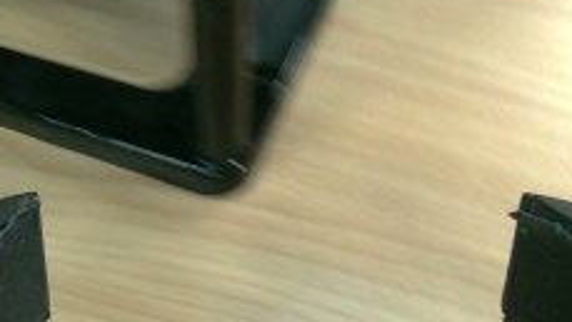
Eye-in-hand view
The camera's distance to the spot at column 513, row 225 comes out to 0.184 m.
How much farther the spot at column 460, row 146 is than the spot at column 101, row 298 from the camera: 0.045 m.
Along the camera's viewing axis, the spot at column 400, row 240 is 0.177 m out.
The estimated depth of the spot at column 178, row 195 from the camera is 0.181 m.
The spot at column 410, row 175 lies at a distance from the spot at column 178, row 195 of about 0.080 m.
